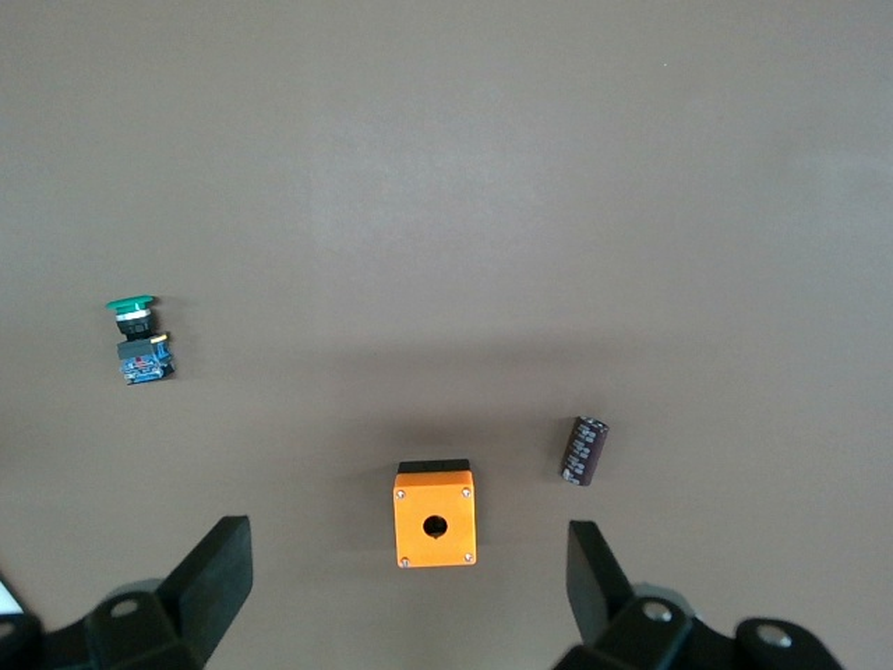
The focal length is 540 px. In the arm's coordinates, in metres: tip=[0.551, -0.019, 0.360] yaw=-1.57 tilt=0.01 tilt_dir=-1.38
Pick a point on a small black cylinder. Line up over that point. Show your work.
Small black cylinder: at (588, 438)
Going straight down, the gripper lands at: (432, 355)
Error right in the picture: about 0.150 m
Error up in the picture: about -0.081 m
Picture right, in the arm's axes = (cos(yaw), sin(yaw)) = (cos(-1.57), sin(-1.57)) = (0.001, -1.000)
Picture up, in the arm's axes = (-sin(yaw), cos(yaw)) = (1.000, 0.001)
Move = error right * picture right + error up * picture up = 0.150 * (0.001, -1.000) + (-0.081) * (1.000, 0.001) = (-0.081, -0.150) m
Target = tip + move = (0.551, -0.019) + (-0.081, -0.150) = (0.470, -0.169) m
Distance to move = sqrt((-0.081)^2 + (-0.150)^2) = 0.170 m
Lined up to begin with (within 0.02 m)? 0.170 >= 0.02, so no
